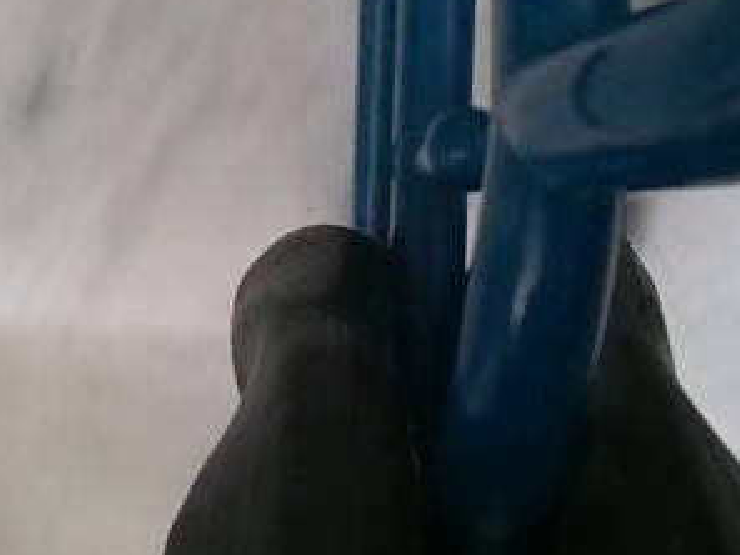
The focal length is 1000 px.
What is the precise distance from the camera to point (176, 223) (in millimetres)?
626

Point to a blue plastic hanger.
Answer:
(521,133)

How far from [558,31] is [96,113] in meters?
0.586

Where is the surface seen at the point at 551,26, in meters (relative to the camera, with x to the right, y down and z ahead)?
(0.011, -0.016, 0.062)

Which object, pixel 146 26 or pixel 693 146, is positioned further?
pixel 146 26

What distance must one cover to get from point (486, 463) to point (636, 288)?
0.026 metres

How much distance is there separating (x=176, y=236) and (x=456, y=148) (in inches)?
22.16

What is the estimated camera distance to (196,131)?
2.000ft

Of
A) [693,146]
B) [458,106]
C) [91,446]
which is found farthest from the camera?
[91,446]

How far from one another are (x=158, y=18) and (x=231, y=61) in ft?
0.168

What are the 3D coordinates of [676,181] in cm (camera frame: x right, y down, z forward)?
(1.9, -0.6, 6.4)

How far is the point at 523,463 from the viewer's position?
2.58 inches

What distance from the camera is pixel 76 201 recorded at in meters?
0.628

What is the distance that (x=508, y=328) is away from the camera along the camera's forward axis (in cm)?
6.3

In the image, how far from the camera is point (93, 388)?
66.1cm

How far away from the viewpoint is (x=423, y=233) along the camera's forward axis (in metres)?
0.084

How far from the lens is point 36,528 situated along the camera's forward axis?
2.273 feet
